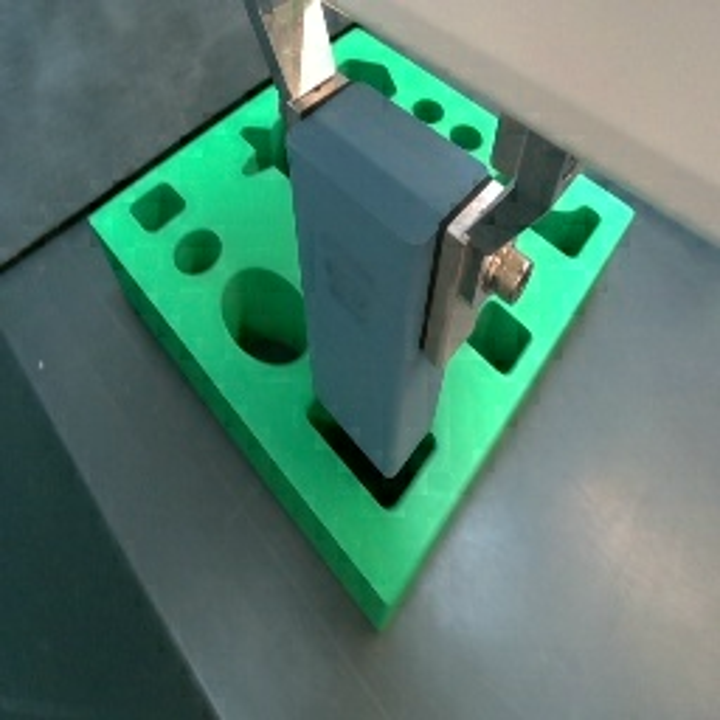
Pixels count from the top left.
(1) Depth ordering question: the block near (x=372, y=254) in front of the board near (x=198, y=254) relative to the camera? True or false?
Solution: true
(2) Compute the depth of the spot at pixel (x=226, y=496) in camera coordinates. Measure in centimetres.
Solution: about 23.3 cm
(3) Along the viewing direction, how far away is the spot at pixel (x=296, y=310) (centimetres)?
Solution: about 24.2 cm
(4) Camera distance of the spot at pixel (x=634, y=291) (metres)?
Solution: about 0.298 m
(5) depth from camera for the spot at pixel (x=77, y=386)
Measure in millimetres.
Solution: about 260 mm
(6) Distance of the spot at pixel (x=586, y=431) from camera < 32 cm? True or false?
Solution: true
